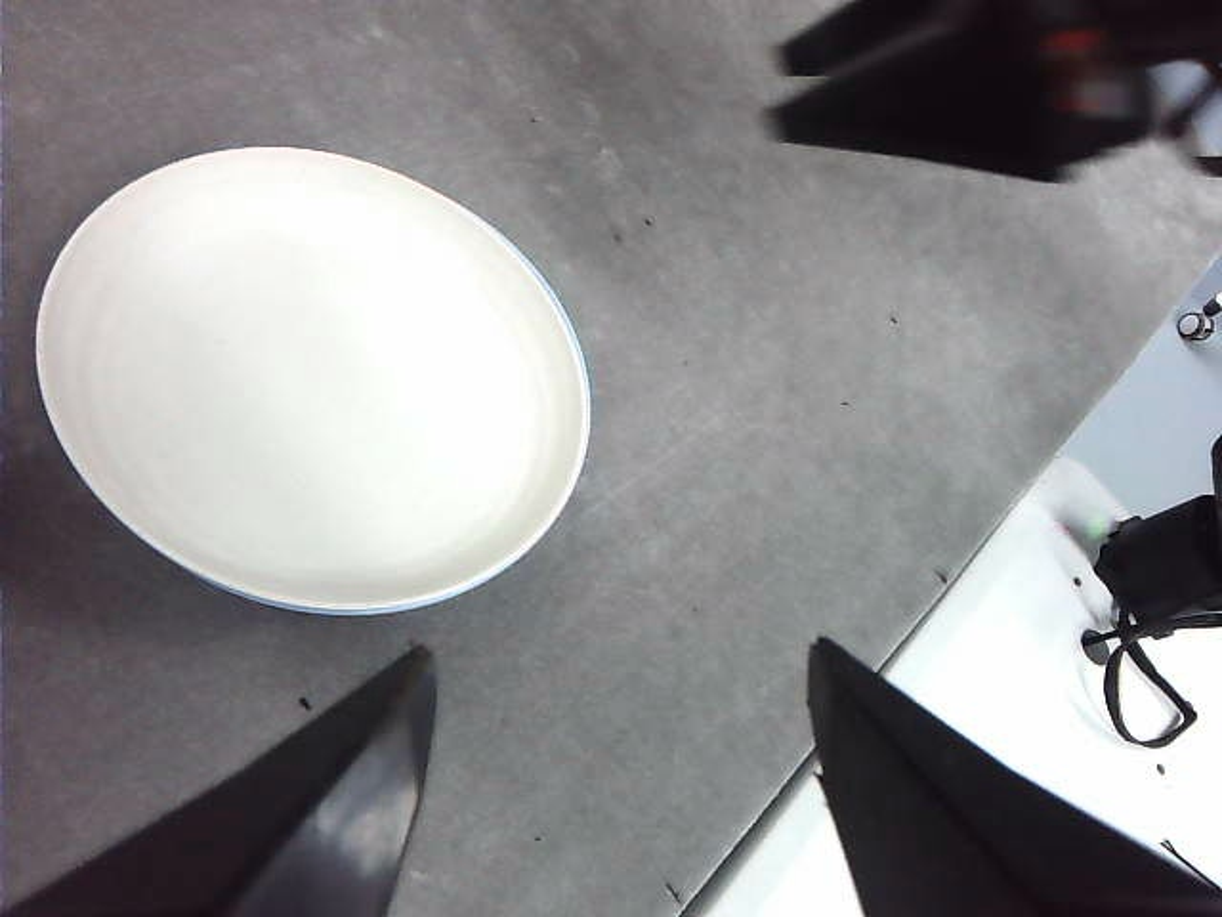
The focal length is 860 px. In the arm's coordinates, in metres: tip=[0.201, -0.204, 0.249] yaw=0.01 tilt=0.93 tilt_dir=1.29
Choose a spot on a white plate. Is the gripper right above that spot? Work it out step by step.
White plate: pixel (312, 377)
Going straight down, the gripper lands at: (400, 844)
Error right in the image ≈ -0.059 m
Error up in the image ≈ 0.173 m
Image right, in the arm's axes = (cos(yaw), sin(yaw)) = (cos(0.01), sin(0.01)) = (1.000, 0.010)
Image up, in the arm's axes = (-sin(yaw), cos(yaw)) = (-0.010, 1.000)
Move = error right * image right + error up * image up = -0.059 * (1.000, 0.010) + 0.173 * (-0.010, 1.000) = (-0.061, 0.172) m
Target = tip + move = (0.201, -0.204) + (-0.061, 0.172) = (0.140, -0.032) m
Length of the move = sqrt((-0.061)^2 + 0.172^2) = 0.182 m
Lined up (within 0.02 m)? 0.182 >= 0.02, so no
